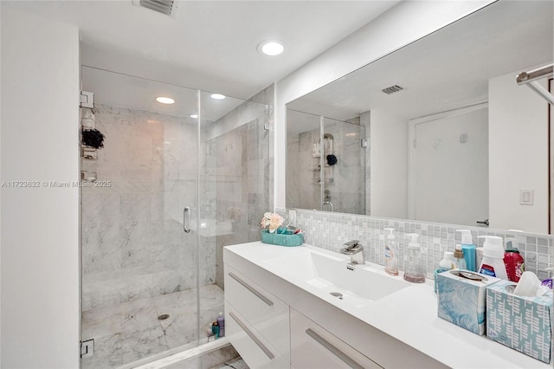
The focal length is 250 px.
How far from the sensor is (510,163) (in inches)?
35.5

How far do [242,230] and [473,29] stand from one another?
1.96 metres

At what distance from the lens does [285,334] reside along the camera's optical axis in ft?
3.64

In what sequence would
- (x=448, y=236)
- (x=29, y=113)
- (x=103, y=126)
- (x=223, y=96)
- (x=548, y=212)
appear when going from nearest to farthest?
(x=548, y=212) → (x=448, y=236) → (x=29, y=113) → (x=103, y=126) → (x=223, y=96)

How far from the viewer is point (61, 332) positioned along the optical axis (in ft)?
4.39

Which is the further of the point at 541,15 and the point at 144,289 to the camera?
the point at 144,289

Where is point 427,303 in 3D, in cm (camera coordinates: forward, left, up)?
(88, -53, -42)

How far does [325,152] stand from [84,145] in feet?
5.35

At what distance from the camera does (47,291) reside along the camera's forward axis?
1.32 m

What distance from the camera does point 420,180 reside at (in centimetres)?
119

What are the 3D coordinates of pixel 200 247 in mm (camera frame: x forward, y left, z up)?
(2189, 676, -554)

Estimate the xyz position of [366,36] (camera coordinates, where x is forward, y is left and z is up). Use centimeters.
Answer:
(137, -49, 81)

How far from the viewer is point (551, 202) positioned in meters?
0.79

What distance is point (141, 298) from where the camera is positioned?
221 centimetres

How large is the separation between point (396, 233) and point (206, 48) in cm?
159

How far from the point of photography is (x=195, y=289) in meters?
2.20

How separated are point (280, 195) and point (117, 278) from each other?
5.19 feet

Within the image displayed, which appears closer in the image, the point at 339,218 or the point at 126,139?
the point at 339,218

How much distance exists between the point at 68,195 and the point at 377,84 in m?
1.81

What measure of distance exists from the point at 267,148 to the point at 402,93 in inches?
47.6

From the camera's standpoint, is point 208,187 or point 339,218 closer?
point 339,218

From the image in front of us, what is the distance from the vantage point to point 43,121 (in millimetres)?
1322

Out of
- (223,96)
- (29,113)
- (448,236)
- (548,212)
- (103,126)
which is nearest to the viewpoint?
(548,212)
